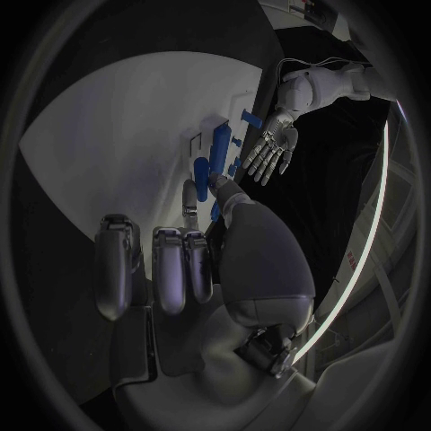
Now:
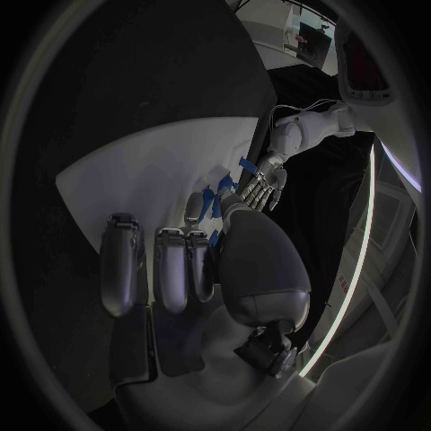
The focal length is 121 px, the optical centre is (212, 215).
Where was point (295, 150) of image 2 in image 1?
[307, 107]
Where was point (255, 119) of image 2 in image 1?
[258, 70]
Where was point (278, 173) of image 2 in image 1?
[288, 132]
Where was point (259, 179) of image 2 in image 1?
[267, 139]
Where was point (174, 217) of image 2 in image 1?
[161, 173]
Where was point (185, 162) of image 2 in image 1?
[166, 103]
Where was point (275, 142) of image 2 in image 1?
[283, 98]
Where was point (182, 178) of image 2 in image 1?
[165, 123]
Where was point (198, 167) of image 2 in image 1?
[187, 112]
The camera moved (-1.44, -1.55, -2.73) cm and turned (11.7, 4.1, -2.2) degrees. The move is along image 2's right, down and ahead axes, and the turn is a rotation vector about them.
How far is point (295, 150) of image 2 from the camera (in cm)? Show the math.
Same point in image 1: (307, 107)
Lens distortion: too large to triangulate
Estimated depth: about 32.4 cm
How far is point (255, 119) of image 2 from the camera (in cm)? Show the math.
Same point in image 1: (258, 70)
Lens distortion: too large to triangulate
Estimated depth: about 28.1 cm
